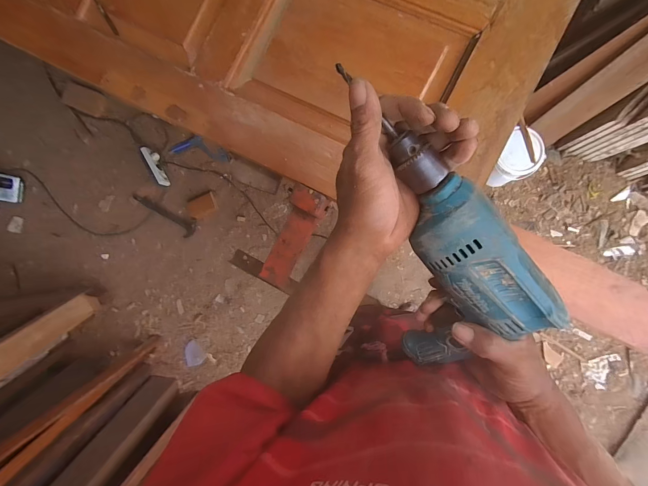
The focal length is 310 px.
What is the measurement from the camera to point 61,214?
59.37 inches

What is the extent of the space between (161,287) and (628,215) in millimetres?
2015

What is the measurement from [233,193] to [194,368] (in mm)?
765

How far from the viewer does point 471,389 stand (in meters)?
0.315

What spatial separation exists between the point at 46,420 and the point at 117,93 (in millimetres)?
977

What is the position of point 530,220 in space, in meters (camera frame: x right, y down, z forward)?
(0.877, -0.098, 1.313)

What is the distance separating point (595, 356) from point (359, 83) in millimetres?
1573

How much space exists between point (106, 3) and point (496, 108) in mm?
793

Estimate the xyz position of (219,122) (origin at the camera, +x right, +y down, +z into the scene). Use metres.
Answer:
(-0.197, -0.227, 0.579)

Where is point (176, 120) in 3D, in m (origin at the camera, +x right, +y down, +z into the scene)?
(-0.282, -0.234, 0.588)

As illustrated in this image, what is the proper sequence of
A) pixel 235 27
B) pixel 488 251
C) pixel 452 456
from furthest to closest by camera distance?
pixel 235 27 > pixel 488 251 > pixel 452 456

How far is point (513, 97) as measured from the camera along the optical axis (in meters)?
0.516

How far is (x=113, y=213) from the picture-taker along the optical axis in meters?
1.446

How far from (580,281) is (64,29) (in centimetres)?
107.6

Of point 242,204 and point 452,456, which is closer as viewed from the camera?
point 452,456

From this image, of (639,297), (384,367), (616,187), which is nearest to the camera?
(384,367)

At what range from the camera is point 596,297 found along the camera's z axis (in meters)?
0.487

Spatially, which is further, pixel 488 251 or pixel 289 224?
pixel 289 224

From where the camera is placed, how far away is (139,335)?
4.527 ft

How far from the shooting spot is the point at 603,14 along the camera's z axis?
35.80 inches

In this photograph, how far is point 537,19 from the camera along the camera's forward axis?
0.520 meters

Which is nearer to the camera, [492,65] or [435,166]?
[435,166]

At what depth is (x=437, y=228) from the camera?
244 mm
